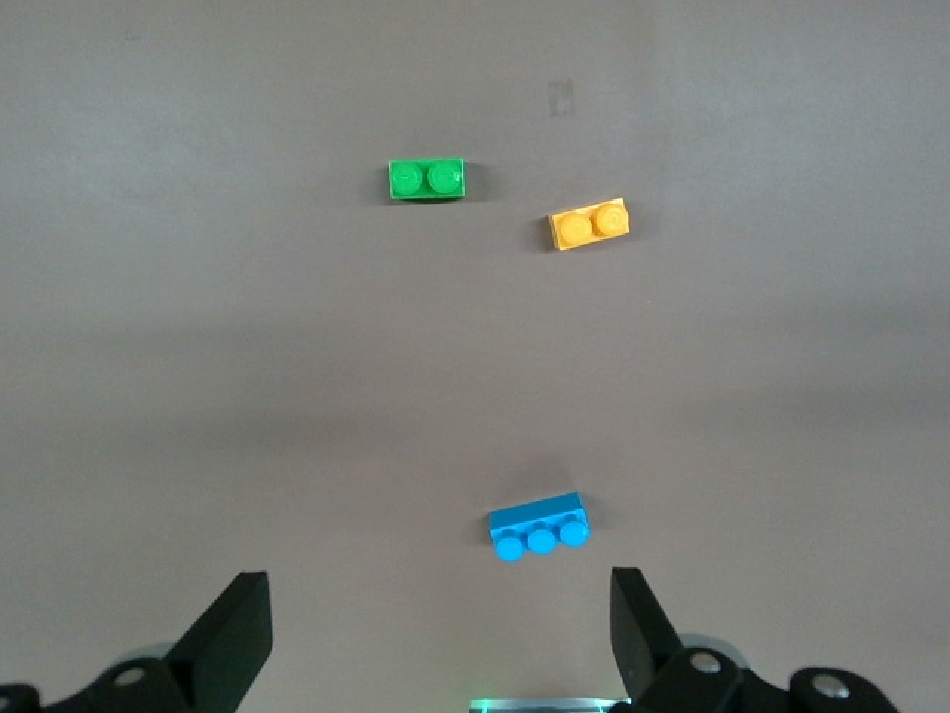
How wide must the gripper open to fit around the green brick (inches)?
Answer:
1.2 in.
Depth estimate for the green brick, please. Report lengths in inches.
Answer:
18.5 in.
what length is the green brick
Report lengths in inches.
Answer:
2.3 in.
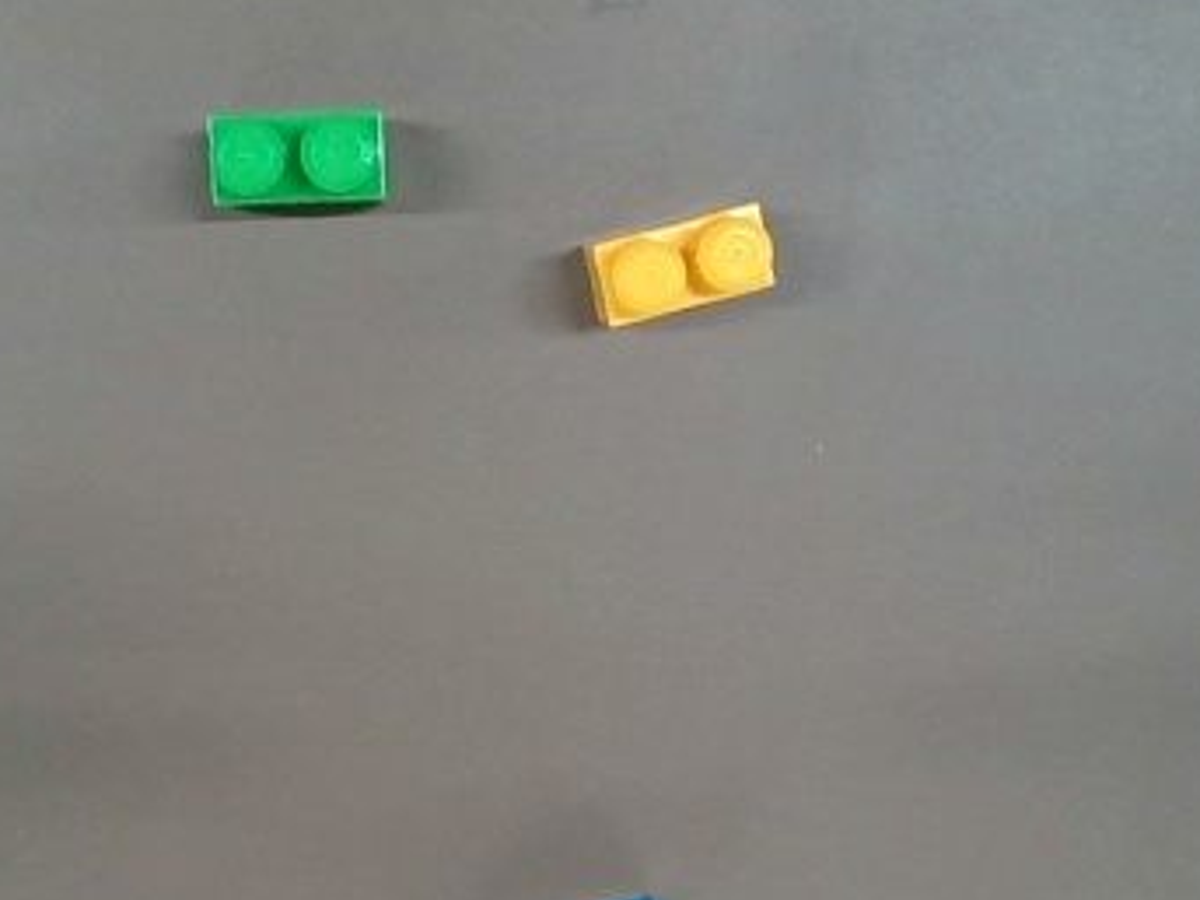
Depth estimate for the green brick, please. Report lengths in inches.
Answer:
18.5 in.
